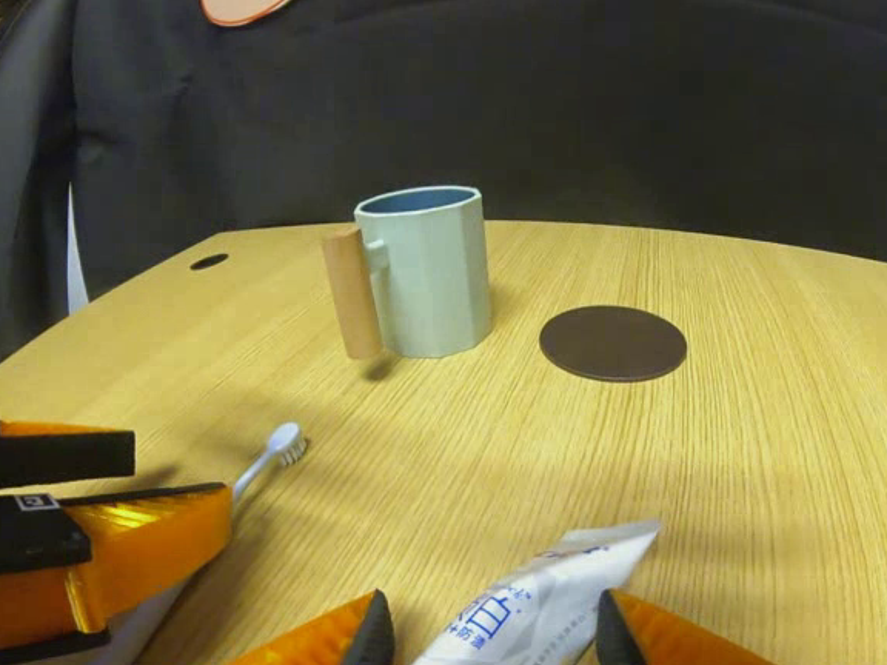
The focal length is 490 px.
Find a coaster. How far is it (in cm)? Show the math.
Pixel: (609, 342)
Opposite edges: (539, 344), (686, 344)
Apparent span = 686 - 539 = 147 px
Actual span ~ 9.2 cm
Depth = focal length * actual span / apparent span = 490 * 9.2 / 147 = 30.7 cm
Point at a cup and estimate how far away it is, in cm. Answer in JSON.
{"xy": [410, 257], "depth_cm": 26.2}
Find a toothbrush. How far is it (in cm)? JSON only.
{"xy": [136, 622], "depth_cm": 13.2}
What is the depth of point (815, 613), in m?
0.132
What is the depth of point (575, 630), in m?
0.133
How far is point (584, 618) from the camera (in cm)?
13.6
